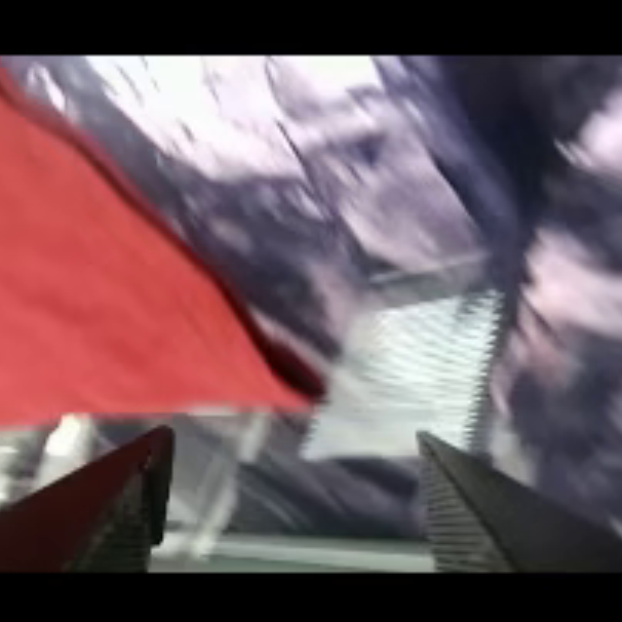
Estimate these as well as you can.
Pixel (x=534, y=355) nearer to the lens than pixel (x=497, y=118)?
No.
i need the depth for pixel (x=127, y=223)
19.9 centimeters.
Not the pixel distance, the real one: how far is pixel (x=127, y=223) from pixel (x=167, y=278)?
2.1 centimeters.
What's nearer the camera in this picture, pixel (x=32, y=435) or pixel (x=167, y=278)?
Pixel (x=167, y=278).
